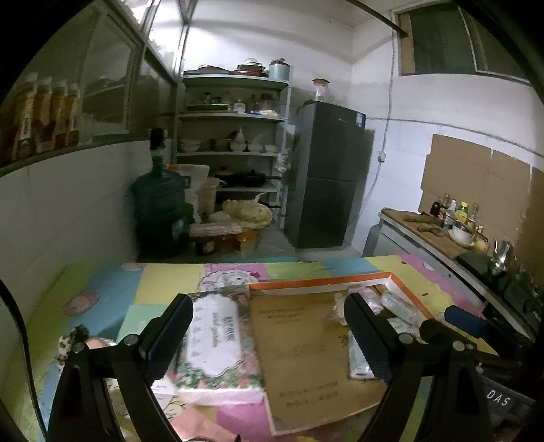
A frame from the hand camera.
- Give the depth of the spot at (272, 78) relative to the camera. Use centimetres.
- 148.2 cm
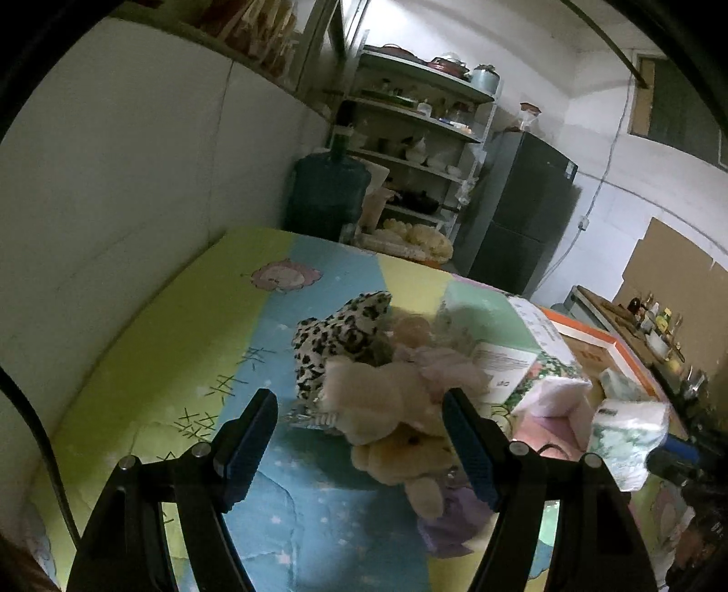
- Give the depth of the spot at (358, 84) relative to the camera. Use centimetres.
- 154.3 cm
